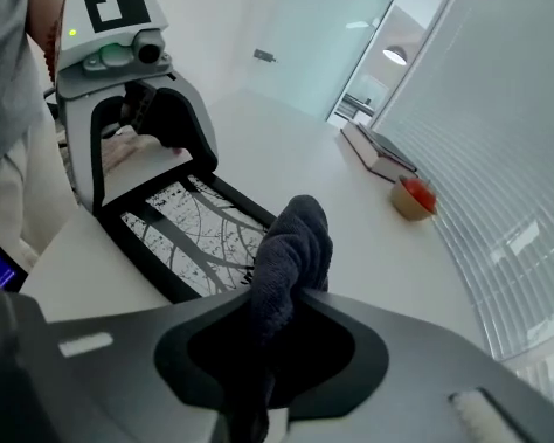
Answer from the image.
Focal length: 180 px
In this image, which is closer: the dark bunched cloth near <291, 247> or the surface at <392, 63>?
The dark bunched cloth near <291, 247> is nearer the lens.
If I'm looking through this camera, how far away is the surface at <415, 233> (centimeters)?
Approximately 31.4 cm.
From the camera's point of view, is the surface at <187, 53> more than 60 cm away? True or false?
True
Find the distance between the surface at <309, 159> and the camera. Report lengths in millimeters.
It's about 321 mm away.
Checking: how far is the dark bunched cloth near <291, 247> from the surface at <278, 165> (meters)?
It's about 0.186 m.
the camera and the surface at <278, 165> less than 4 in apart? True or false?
False
